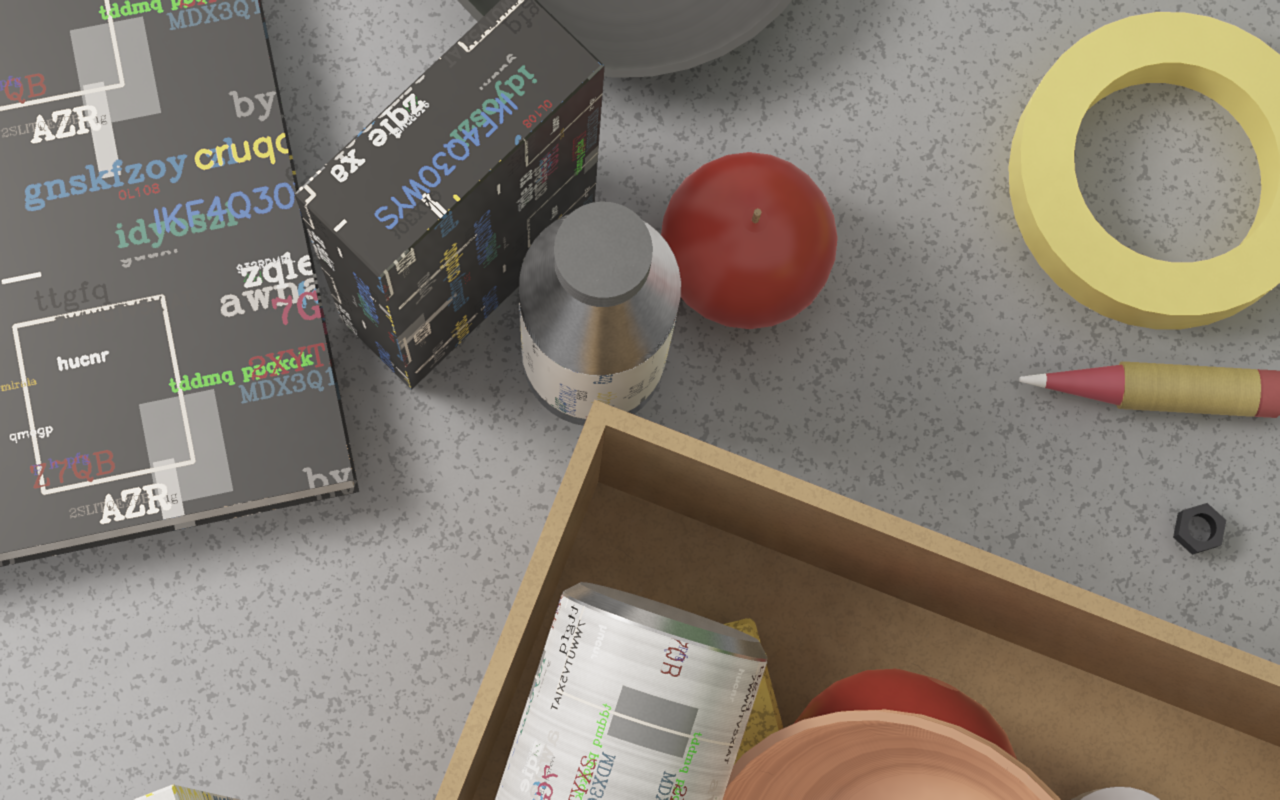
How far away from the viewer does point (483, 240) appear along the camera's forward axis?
0.801 meters

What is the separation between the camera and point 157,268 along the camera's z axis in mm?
876

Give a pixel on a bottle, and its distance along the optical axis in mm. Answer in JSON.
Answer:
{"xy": [597, 311], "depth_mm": 766}

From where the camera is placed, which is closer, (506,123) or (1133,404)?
(506,123)

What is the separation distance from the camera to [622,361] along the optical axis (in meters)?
0.791

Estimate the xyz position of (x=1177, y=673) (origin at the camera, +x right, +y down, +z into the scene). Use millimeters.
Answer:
(178, 91, 819)

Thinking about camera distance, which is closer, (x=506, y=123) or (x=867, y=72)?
(x=506, y=123)

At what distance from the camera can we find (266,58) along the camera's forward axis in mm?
892

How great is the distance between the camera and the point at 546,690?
2.434 feet

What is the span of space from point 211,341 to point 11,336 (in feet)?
0.230

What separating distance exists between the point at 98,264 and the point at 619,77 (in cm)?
19.7

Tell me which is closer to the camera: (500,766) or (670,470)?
(670,470)

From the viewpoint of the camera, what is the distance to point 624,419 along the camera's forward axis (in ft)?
2.557

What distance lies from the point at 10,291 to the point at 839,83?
31.3 centimetres

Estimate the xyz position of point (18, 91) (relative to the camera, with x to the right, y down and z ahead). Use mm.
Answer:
(-223, -111, 886)

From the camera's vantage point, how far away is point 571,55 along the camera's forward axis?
745mm

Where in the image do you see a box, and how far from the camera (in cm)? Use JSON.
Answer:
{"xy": [457, 185], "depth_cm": 73.6}

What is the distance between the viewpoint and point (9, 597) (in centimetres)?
88.1

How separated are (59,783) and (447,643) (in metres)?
0.144
